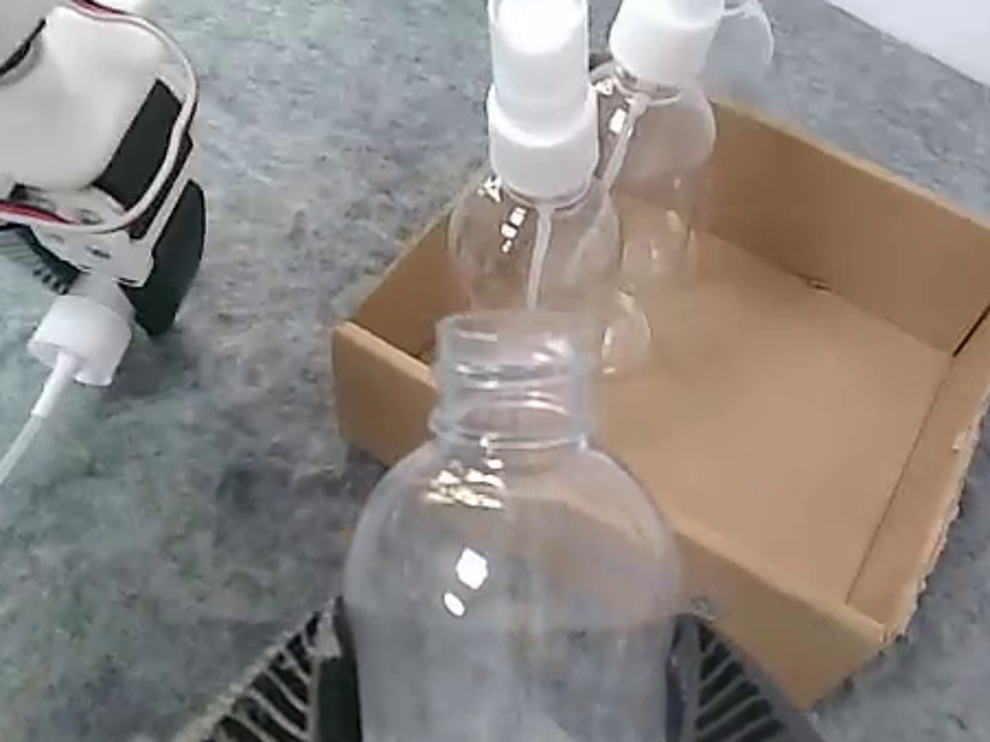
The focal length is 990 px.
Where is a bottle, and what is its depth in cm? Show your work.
Location: (511, 578)
Endpoints: (355, 644), (669, 644)
Apparent size = 669 - 355 = 314 px
True size ≈ 4.0 cm
Distance = focal length * true size / apparent size = 990 * 4.0 / 314 = 12.6 cm
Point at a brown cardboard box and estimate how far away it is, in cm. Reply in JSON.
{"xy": [835, 353], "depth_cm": 32.2}
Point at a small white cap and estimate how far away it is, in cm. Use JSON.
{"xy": [671, 9], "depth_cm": 21.8}
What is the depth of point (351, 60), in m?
0.384
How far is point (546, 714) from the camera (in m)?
0.123
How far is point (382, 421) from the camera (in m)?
0.273
